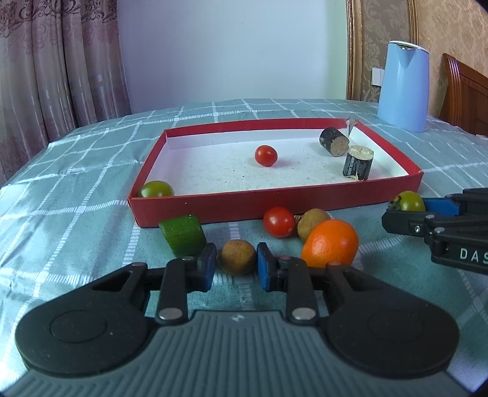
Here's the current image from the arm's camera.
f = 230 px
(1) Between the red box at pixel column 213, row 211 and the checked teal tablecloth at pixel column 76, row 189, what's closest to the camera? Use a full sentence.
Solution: The red box at pixel column 213, row 211 and the checked teal tablecloth at pixel column 76, row 189 differ in depth, and the closer of them is the red box.
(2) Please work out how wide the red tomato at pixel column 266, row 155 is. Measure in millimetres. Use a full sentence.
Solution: The width of the red tomato at pixel column 266, row 155 is 28 mm.
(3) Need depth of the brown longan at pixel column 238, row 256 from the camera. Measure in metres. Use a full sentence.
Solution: The estimated depth of the brown longan at pixel column 238, row 256 from the camera is 0.141 m.
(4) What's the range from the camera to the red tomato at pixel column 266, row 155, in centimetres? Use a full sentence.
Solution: The distance from the camera to the red tomato at pixel column 266, row 155 is 26.9 cm.
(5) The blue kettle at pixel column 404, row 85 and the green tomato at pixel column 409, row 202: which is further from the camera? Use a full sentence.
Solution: Between the blue kettle at pixel column 404, row 85 and the green tomato at pixel column 409, row 202, the greater distance from the camera belongs to the blue kettle.
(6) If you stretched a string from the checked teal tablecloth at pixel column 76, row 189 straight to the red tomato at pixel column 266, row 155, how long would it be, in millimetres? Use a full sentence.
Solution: The real-world distance between the checked teal tablecloth at pixel column 76, row 189 and the red tomato at pixel column 266, row 155 is approximately 262 mm.
